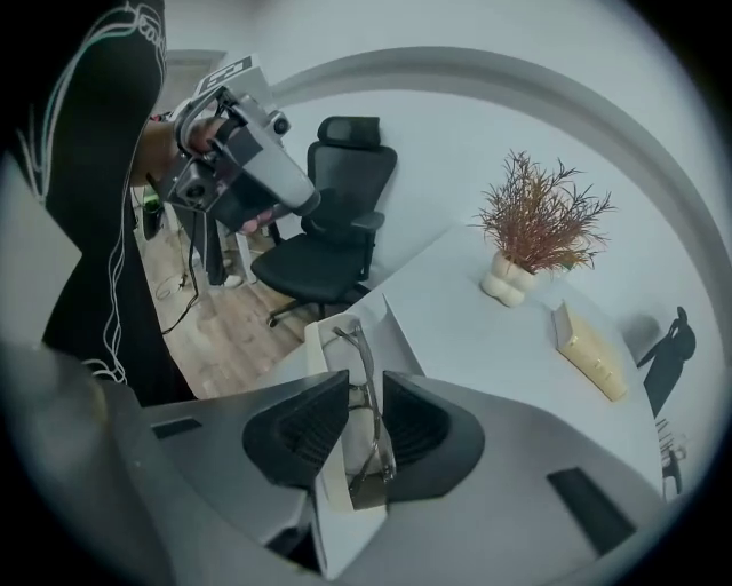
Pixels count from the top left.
The distance between the lens and the spot at (479, 208) is 66.5 cm.
Seen from the camera, the spot at (504, 375) lies at a depth of 17.7 cm.
The depth of the spot at (325, 237) is 105.0 cm.
Measured in 3D, the distance from the spot at (410, 278) to the spot at (420, 169) is 73.7 cm.
The camera's distance to the spot at (420, 169) comes out to 72.9 cm.
The vector from the spot at (325, 237) to the spot at (479, 208) has a length of 86.9 cm.
Of the spot at (410, 278) and the spot at (215, 294), the lower depth value goes to the spot at (410, 278).
The estimated depth of the spot at (373, 155) from the camera is 74.9 cm.
